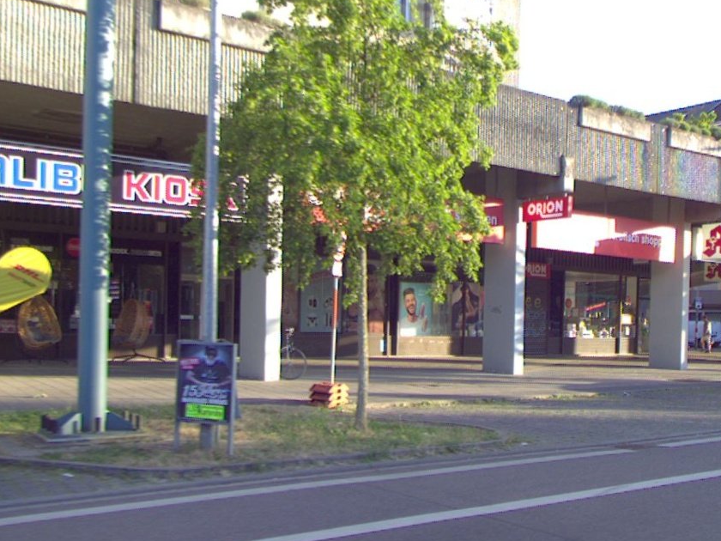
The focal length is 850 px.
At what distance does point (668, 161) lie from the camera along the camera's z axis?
2304 centimetres

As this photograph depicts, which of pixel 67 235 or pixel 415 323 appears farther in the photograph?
pixel 415 323

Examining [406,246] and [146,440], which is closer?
[146,440]

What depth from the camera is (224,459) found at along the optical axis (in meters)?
9.20

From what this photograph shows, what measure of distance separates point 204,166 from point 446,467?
17.8 ft

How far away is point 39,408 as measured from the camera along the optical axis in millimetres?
12281

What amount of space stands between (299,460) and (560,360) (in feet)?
60.9

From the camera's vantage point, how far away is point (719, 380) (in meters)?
21.1

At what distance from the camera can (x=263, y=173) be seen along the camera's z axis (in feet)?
37.0

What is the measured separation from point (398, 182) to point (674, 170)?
592 inches

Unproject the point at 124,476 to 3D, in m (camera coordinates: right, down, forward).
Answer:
(-2.38, 1.99, 8.55)

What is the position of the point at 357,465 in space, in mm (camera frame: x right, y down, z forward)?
(-28, 2122, 9537)

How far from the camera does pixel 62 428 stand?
9788mm

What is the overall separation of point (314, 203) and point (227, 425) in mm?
3165

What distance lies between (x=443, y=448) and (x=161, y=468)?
3.61 meters

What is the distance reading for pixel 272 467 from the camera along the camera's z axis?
9.07m

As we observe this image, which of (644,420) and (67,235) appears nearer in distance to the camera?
(644,420)

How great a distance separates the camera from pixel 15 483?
26.7 feet

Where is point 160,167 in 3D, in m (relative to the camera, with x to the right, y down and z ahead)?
(-3.83, -1.88, 16.75)

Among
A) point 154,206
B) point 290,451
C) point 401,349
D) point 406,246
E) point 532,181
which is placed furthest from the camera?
point 401,349

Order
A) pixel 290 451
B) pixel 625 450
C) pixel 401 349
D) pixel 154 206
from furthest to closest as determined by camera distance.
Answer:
pixel 401 349 → pixel 154 206 → pixel 625 450 → pixel 290 451

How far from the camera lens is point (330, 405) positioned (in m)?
14.1

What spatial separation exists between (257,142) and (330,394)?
196 inches
